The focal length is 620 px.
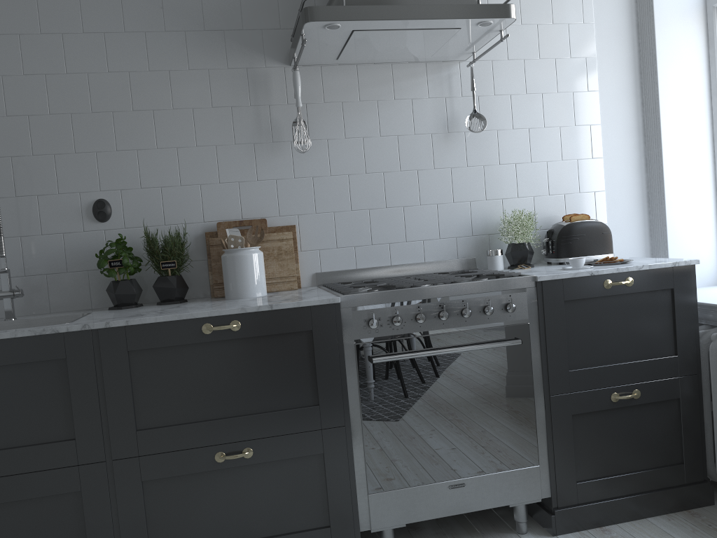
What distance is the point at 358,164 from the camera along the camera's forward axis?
2880mm

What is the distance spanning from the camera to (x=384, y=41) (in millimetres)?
2552

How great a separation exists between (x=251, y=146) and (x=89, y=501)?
1.56m

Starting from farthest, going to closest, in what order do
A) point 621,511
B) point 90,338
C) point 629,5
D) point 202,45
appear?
point 629,5 → point 202,45 → point 621,511 → point 90,338

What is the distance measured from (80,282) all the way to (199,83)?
1.00 metres

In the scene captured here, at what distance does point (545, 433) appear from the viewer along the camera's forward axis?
245 centimetres

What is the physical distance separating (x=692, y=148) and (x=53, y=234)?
306cm

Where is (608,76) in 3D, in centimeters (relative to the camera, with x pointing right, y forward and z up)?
(125, 312, 97)

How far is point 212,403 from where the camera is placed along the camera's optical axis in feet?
7.19

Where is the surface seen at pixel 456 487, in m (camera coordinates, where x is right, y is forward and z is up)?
(0.37, 2.38, -0.84)

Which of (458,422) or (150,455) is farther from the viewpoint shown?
(458,422)

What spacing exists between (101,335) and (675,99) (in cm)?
286

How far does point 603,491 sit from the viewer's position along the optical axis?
2502 millimetres

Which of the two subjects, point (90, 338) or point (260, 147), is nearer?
point (90, 338)

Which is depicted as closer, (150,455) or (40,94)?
(150,455)

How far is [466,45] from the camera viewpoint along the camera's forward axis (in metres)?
2.72

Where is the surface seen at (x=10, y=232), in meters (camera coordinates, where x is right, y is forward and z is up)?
(-1.45, 2.60, 0.15)

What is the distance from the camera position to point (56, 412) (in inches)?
82.2

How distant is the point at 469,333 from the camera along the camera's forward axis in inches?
93.2

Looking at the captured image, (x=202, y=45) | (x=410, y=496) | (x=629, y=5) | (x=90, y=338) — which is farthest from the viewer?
(x=629, y=5)

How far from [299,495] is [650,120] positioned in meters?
2.47

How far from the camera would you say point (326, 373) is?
2.26 metres

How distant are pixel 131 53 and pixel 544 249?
2077 millimetres
